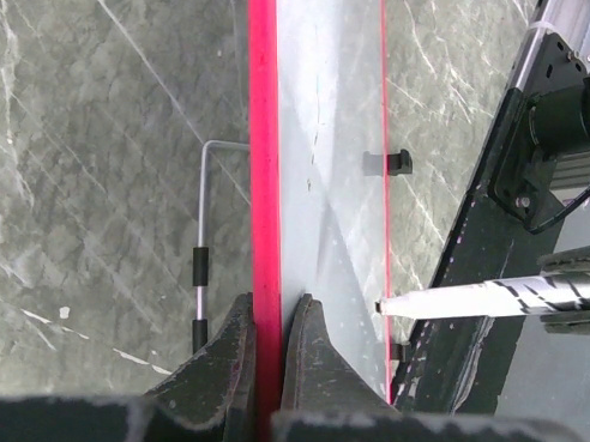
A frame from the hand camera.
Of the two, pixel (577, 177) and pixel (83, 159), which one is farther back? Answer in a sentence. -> Pixel (577, 177) is the more distant one.
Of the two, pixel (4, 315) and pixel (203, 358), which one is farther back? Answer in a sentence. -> Pixel (4, 315) is the more distant one.
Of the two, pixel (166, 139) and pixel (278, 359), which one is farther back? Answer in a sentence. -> Pixel (166, 139) is the more distant one.
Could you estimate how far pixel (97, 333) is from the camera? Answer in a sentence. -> It's about 31.9cm away.
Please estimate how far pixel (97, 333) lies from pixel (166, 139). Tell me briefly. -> About 13.2cm, straight-line.
